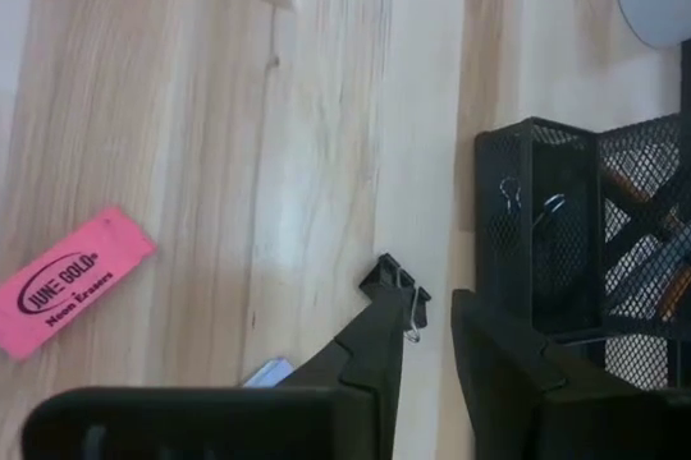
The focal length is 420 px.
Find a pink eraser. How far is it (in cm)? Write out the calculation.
Position in the image: (62, 297)
Edge pixels: (40, 255), (83, 309)
Span in pixels = √((83 - 40)² + (309 - 255)²) = 69 px
Physical span ≈ 2.1 cm
Distance from the camera = focal length · physical span / span in pixels = 420 · 2.1 / 69 = 12.8 cm
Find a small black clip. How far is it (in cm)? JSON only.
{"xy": [394, 276], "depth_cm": 18.6}
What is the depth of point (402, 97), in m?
0.20
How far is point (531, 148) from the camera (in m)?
0.19
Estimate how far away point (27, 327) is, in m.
0.12
